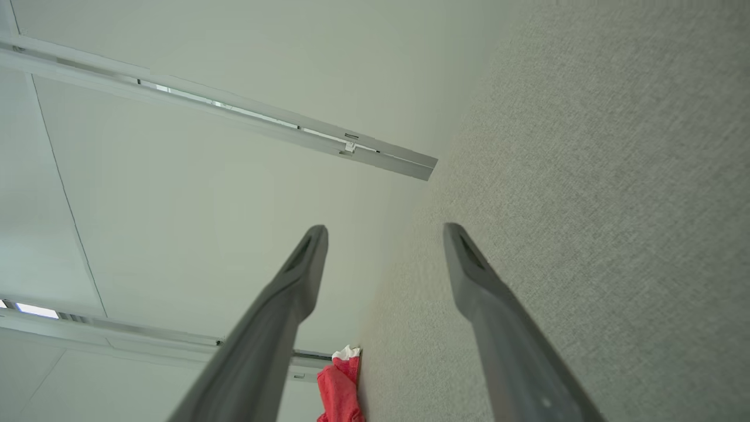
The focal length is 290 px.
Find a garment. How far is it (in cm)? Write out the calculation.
Location: (340, 387)
Edge pixels: (317, 383), (357, 383)
Span in pixels = 357 − 317 = 40 px
Physical span ≈ 7.1 cm
Depth = focal length × physical span ÷ span in pixels = 290 × 7.1 ÷ 40 = 51.5 cm
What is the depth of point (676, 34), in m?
0.145
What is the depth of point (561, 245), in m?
0.187
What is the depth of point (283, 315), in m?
0.074
